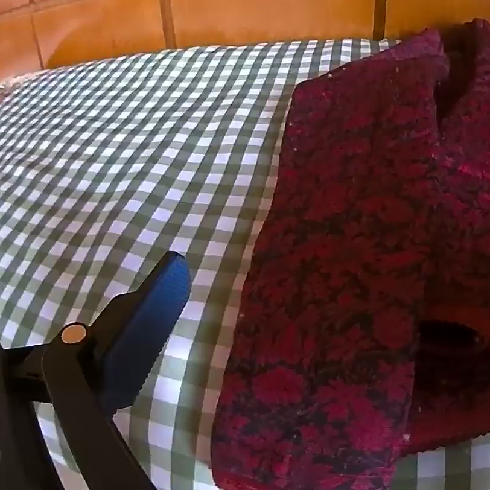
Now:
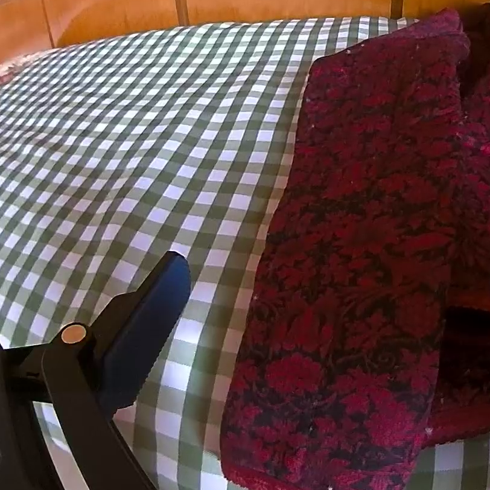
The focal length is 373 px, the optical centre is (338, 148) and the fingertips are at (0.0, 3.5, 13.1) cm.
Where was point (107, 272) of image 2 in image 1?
[100, 291]
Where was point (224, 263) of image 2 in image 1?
[212, 282]
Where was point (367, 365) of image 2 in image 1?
[346, 376]
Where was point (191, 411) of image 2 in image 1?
[183, 423]
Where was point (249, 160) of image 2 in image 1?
[234, 183]
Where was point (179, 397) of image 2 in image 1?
[171, 410]
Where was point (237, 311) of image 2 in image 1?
[224, 328]
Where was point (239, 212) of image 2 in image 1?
[225, 233]
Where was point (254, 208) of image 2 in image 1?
[239, 229]
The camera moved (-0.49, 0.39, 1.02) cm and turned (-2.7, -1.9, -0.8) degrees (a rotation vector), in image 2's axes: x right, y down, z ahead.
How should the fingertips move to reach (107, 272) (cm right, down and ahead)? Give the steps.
In image 1: (100, 291)
Lens distortion: too large to triangulate
Depth ≈ 20.9 cm
Right of the camera ≈ -15.8 cm
Down from the camera ≈ 8.5 cm
Offset = (right, down, depth) − fingertips = (-15.8, 8.5, 20.9) − (0.0, 3.5, 13.1) = (-15.8, 5.0, 7.8) cm
Is that point where the fingertips would close? no
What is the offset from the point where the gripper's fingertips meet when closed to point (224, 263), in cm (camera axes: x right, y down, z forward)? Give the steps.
In image 1: (212, 282)
Lens distortion: too large to triangulate
Depth ≈ 22.8 cm
Right of the camera ≈ -7.5 cm
Down from the camera ≈ 7.5 cm
Offset = (right, down, depth) − fingertips = (-7.5, 7.5, 22.8) − (0.0, 3.5, 13.1) = (-7.5, 4.0, 9.7) cm
Is that point where the fingertips would close? no
